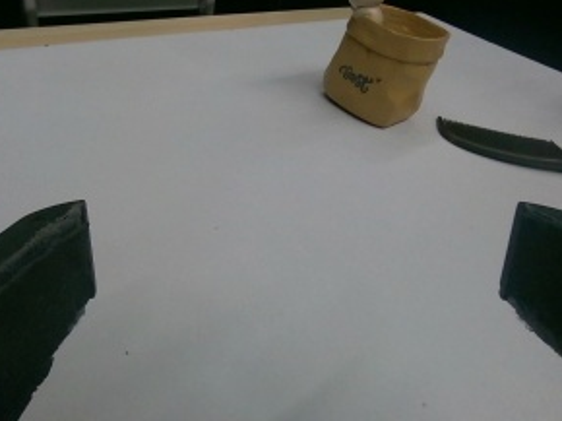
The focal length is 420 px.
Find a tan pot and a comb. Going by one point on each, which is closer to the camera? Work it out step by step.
Tan pot: pixel (384, 64), depth ≈ 32.0 cm
Comb: pixel (557, 156), depth ≈ 35.3 cm
Compare the depths: 32.0 < 35.3
Closer to the camera: tan pot
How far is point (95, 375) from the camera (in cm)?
15.9
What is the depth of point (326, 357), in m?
0.182
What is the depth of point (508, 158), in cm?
34.5
